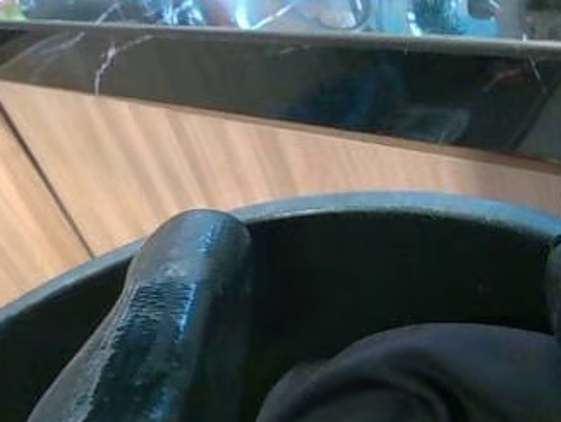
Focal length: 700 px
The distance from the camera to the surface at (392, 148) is 0.634 m.
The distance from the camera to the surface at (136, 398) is 0.063 m.
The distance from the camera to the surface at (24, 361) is 0.227 m.
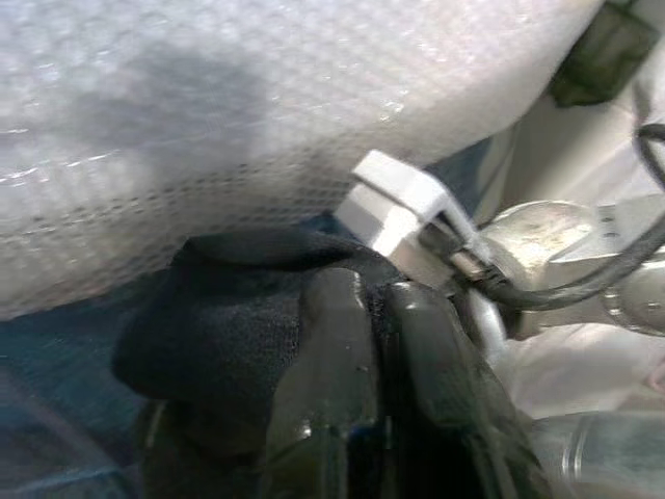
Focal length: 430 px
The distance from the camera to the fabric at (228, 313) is 0.112 m.
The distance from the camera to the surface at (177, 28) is 0.141 m.
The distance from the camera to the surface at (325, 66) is 0.188 m.
